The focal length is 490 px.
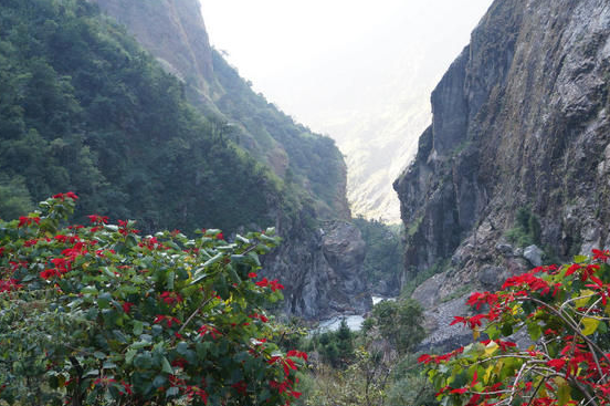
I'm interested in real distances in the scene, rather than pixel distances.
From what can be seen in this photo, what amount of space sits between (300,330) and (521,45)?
1315 inches

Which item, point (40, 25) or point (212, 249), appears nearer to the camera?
point (212, 249)

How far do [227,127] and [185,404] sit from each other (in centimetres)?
5246

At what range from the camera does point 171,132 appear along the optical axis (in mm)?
47518

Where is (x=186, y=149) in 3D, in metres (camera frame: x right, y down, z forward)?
(-11.26, -5.03, 46.80)

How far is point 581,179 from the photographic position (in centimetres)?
2268

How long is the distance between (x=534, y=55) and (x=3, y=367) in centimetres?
3434

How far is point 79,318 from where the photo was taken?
11.3ft

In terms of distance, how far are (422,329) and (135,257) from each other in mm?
22015

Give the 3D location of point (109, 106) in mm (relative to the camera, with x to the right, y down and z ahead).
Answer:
(-17101, -8435, 43479)

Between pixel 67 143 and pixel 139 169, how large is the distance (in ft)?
28.3

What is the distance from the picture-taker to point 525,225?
2811 centimetres

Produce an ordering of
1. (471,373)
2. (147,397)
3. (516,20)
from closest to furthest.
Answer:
(471,373)
(147,397)
(516,20)

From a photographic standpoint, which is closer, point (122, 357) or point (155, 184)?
point (122, 357)

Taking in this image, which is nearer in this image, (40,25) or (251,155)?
(40,25)

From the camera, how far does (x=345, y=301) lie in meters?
62.0

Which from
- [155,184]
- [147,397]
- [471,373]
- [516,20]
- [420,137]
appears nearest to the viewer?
[471,373]

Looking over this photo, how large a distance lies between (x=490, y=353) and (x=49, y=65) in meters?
43.8

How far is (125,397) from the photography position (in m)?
3.79

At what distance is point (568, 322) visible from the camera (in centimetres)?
276

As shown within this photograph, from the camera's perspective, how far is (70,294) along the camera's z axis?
404cm

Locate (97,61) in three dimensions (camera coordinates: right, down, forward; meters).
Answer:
(-18.50, -12.65, 44.32)

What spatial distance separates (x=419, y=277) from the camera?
45.3 meters
